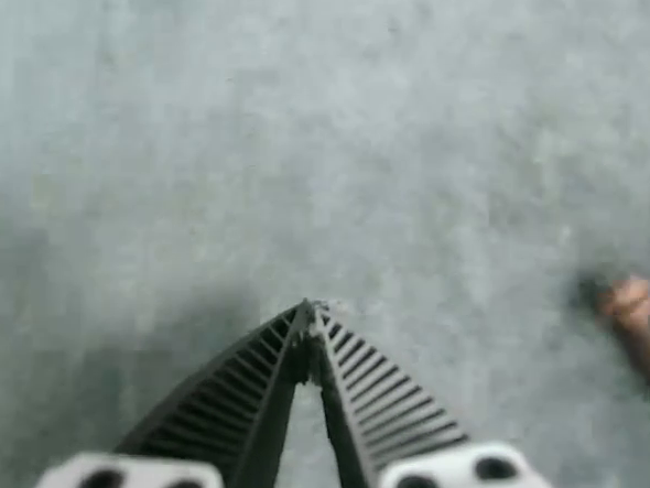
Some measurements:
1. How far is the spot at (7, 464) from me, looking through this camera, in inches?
around 6 inches
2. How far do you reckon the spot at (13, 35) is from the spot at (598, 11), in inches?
around 10 inches
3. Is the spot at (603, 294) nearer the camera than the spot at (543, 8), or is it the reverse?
the spot at (603, 294)
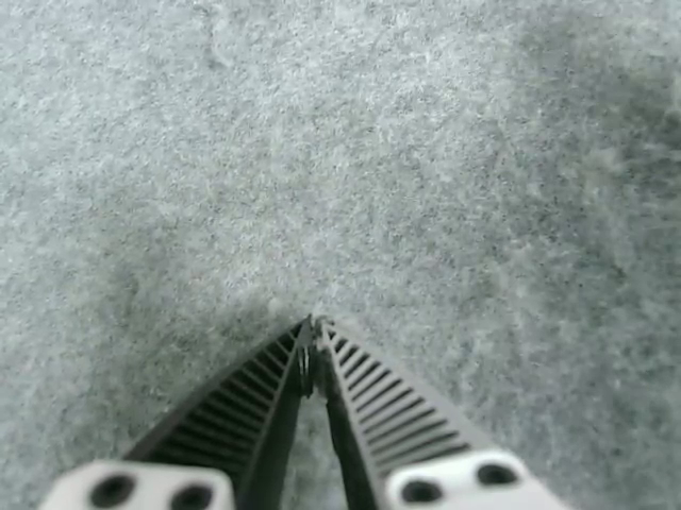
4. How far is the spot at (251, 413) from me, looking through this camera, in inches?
around 4 inches
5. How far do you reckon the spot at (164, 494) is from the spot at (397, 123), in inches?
around 6 inches
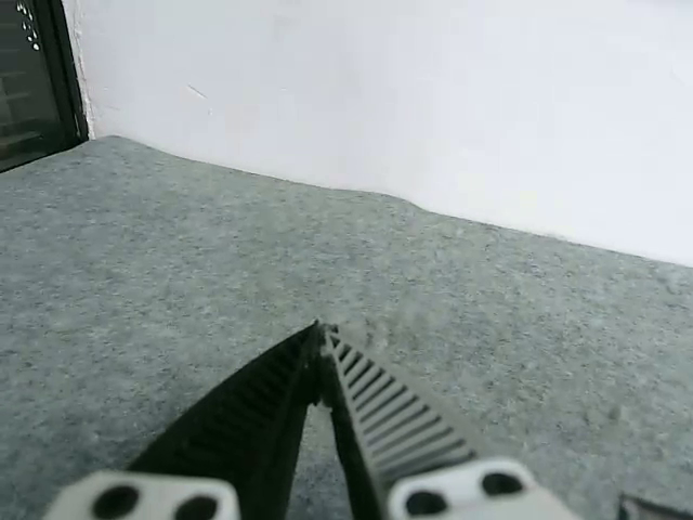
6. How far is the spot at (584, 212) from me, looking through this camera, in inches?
around 17 inches
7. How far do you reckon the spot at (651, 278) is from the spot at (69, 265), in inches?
around 17 inches
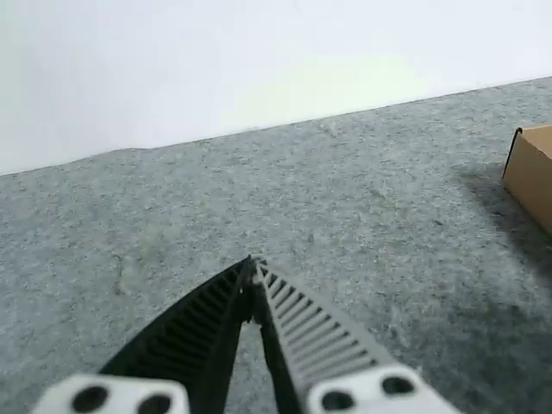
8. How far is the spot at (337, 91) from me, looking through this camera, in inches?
around 17 inches
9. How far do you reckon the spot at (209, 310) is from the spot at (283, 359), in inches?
around 1 inch
